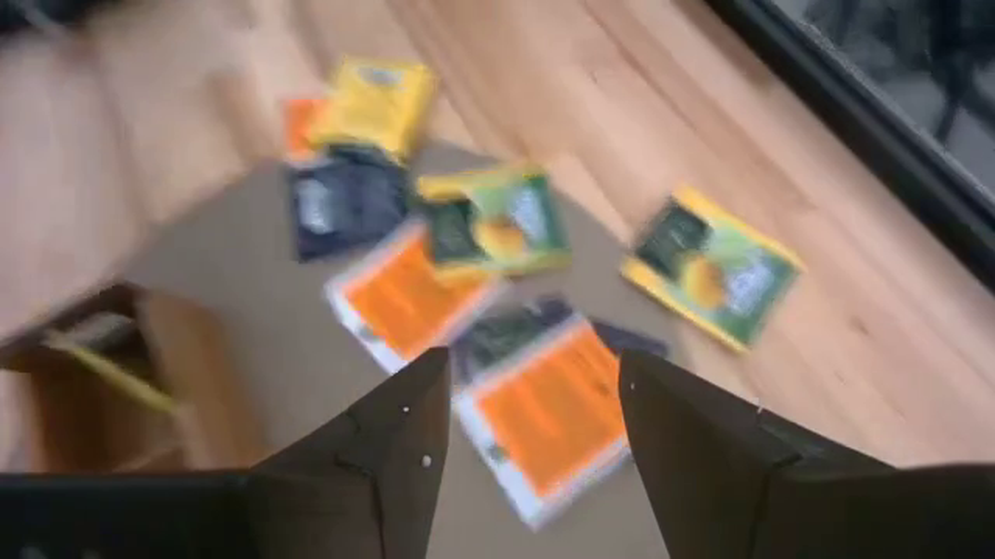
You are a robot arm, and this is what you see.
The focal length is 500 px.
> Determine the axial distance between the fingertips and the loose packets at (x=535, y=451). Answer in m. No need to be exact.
0.09 m
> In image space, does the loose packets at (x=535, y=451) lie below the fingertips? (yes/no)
yes
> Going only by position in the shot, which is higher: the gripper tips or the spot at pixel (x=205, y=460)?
the gripper tips
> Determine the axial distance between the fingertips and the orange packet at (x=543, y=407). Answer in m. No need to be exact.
0.11 m
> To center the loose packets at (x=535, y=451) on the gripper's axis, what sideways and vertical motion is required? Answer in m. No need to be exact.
right 0.01 m, down 0.10 m
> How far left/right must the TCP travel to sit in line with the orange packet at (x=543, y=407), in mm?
right 13 mm
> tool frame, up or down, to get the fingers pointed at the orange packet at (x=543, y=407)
down
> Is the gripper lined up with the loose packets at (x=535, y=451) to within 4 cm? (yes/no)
no
